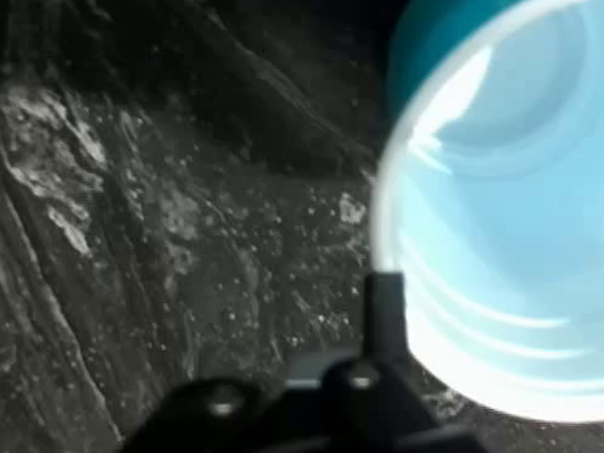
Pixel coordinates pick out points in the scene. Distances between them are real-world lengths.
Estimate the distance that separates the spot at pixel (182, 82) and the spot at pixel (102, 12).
2.9 cm
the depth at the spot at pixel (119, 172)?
28.1 cm
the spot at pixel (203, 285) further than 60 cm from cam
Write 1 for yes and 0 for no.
0
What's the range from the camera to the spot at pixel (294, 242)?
29.4 cm
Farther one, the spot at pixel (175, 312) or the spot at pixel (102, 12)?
The spot at pixel (175, 312)
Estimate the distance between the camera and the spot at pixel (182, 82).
27.0 cm
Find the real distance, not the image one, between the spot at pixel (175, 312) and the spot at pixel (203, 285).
1.4 cm
